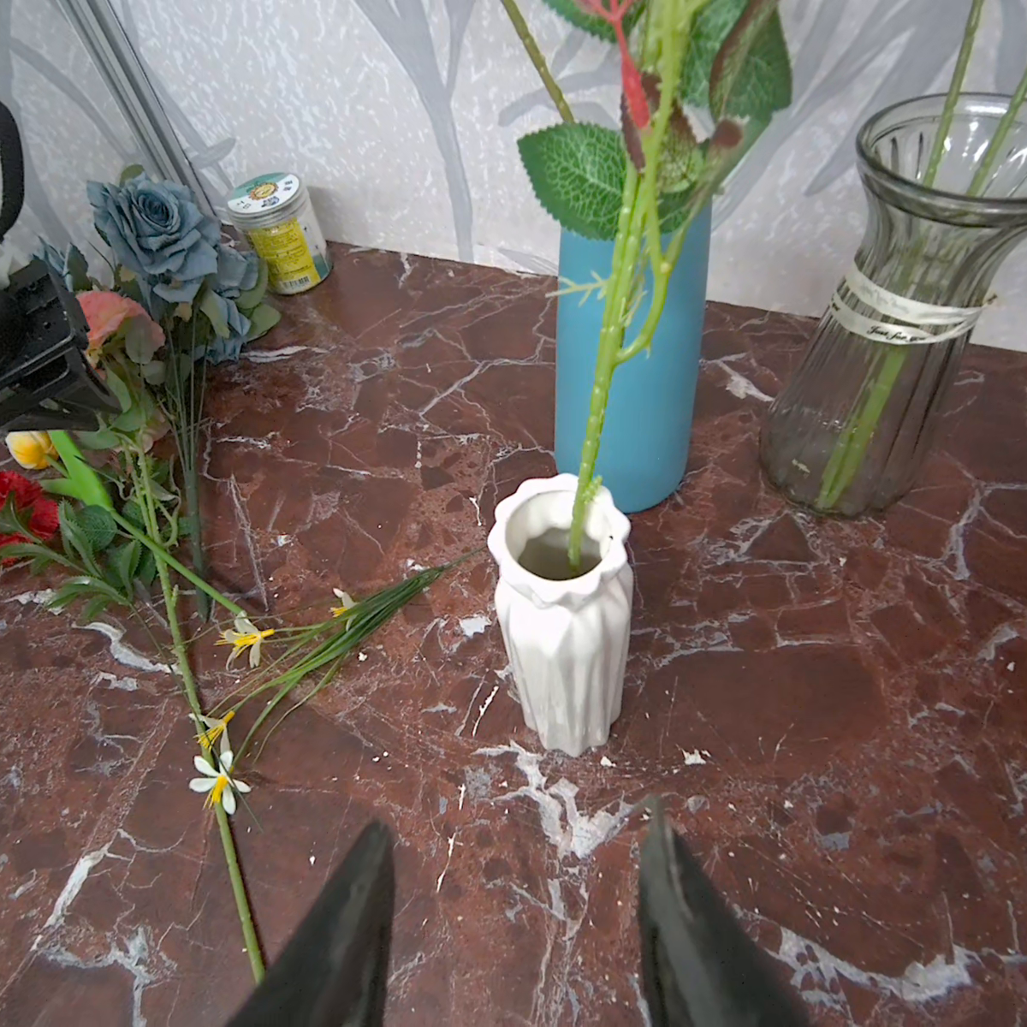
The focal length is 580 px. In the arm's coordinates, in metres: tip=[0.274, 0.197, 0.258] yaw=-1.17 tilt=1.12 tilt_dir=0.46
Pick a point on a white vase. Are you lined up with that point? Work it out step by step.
White vase: pixel (562, 622)
Going straight down, the gripper lands at: (579, 944)
Offset right in the picture ~ 0.006 m, ignoring height (the point only appears left of the landing spot because of the viewpoint)
Offset up in the picture ~ 0.086 m
Picture right, in the arm's axes = (cos(yaw), sin(yaw)) = (cos(-1.17), sin(-1.17)) = (0.390, -0.921)
Picture up, in the arm's axes = (-sin(yaw), cos(yaw)) = (0.921, 0.390)
Move = offset right * picture right + offset up * picture up = 0.006 * (0.390, -0.921) + 0.086 * (0.921, 0.390) = (0.082, 0.028) m
Target = tip + move = (0.274, 0.197) + (0.082, 0.028) = (0.356, 0.225) m
Distance to move = sqrt(0.082**2 + 0.028**2) = 0.087 m
Lined up (within 0.02 m)? 0.087 >= 0.02, so no
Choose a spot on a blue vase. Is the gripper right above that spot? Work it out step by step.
Blue vase: pixel (654, 382)
Going straight down, the gripper lands at: (579, 944)
Offset right in the picture ~ 0.064 m
Offset up in the picture ~ 0.246 m
Picture right, in the arm's axes = (cos(yaw), sin(yaw)) = (cos(-1.17), sin(-1.17)) = (0.390, -0.921)
Picture up, in the arm's axes = (-sin(yaw), cos(yaw)) = (0.921, 0.390)
Move = offset right * picture right + offset up * picture up = 0.064 * (0.390, -0.921) + 0.246 * (0.921, 0.390) = (0.252, 0.037) m
Target = tip + move = (0.274, 0.197) + (0.252, 0.037) = (0.526, 0.234) m
Distance to move = sqrt(0.252**2 + 0.037**2) = 0.255 m
Lined up (within 0.02 m)? 0.255 >= 0.02, so no
